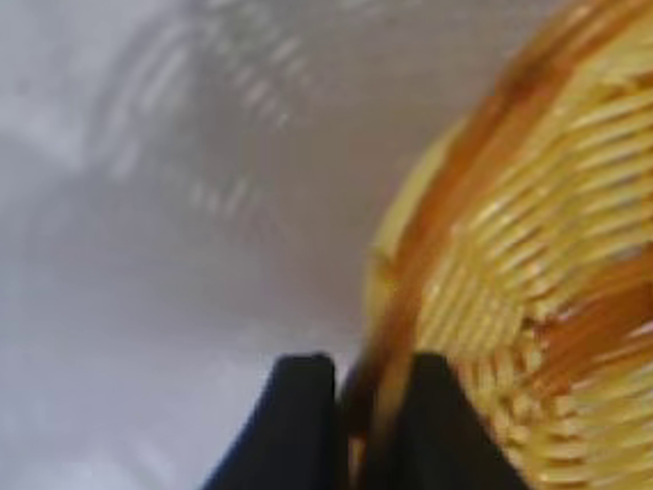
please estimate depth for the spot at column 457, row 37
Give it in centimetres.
19.6 cm
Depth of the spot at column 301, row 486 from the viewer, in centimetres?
9.4 cm
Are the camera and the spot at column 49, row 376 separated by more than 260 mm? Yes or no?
no
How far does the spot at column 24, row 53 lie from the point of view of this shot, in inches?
6.5 in
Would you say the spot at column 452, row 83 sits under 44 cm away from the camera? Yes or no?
yes
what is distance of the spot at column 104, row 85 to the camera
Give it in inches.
6.7 in
